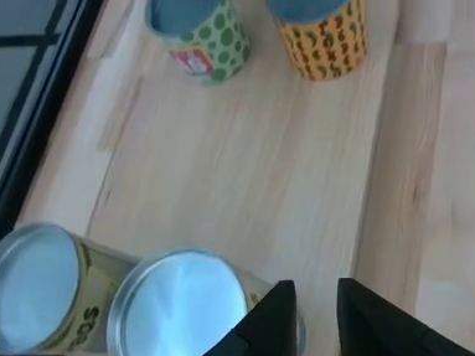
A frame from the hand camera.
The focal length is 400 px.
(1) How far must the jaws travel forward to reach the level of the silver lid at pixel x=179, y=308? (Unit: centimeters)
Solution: About 5.7 centimeters.
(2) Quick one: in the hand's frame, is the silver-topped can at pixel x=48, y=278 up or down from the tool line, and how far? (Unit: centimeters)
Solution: Down by 3.8 centimeters.
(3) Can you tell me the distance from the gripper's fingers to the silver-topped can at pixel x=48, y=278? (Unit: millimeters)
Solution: About 157 millimeters.
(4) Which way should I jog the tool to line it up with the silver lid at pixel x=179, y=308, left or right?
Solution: Left.
